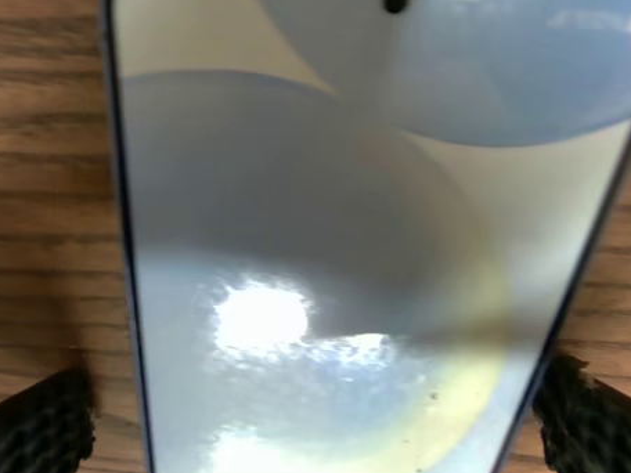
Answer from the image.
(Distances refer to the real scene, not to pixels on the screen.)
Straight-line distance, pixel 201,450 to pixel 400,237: 6.6 cm.
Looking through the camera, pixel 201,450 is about 10.0 cm away.
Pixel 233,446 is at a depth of 9.9 cm.
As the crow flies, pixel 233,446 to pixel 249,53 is 8.1 cm.
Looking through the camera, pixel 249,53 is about 6.5 cm away.
